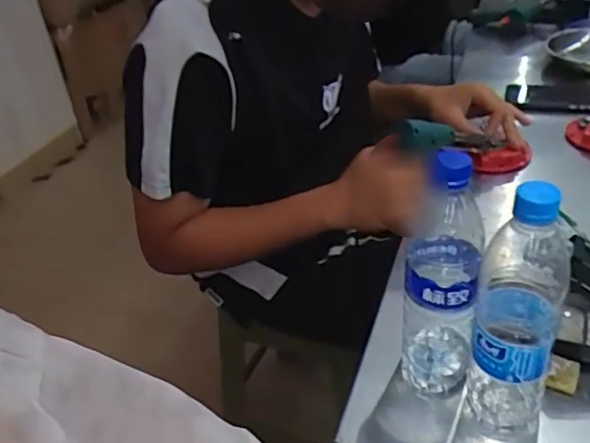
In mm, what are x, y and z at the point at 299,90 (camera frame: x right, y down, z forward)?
(6, -189, 843)

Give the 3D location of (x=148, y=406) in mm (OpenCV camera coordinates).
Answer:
(-75, 95, 299)

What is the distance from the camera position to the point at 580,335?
0.56 metres

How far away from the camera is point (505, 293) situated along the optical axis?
0.49 metres

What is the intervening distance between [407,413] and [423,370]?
0.10 meters

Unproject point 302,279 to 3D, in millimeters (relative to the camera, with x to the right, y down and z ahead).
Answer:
(12, 91, 923)

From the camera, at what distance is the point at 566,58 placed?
1.14 m

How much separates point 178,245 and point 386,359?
1.232 ft

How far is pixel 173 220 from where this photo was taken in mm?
806

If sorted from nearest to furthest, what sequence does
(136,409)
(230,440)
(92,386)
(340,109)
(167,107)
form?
1. (92,386)
2. (136,409)
3. (230,440)
4. (167,107)
5. (340,109)

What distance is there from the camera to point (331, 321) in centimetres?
95.5

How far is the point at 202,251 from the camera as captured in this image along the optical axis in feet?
2.75

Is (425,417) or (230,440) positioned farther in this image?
(425,417)

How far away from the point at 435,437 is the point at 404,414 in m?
0.04

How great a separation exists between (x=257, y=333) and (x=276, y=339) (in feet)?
0.12

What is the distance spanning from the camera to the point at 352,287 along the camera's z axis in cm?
91.0

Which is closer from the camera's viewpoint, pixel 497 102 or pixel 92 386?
pixel 92 386

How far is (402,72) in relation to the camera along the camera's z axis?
165.2 centimetres

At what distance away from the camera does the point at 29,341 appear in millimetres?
237

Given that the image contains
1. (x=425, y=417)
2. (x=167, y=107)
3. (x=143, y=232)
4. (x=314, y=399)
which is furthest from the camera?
(x=314, y=399)

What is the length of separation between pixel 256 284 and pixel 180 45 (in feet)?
1.25

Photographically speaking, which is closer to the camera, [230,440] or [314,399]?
[230,440]

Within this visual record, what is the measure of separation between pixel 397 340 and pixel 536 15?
3.419 feet
